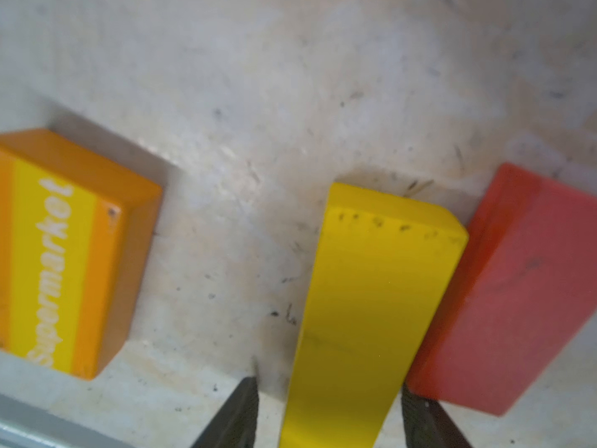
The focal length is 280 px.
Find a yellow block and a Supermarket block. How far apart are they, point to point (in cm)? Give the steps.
Yellow block: pixel (370, 303), depth ≈ 6.3 cm
Supermarket block: pixel (61, 250), depth ≈ 6.1 cm
Difference across the image ≈ 6.8 cm
Depth difference = 6.3 − 6.1 = 0.2 cm
Distance = √(difference across the image² + depth difference²) = √(6.8² + 0.2²) = 6.8 cm
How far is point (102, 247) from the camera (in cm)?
6.0
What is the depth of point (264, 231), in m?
0.072
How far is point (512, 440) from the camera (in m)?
0.106
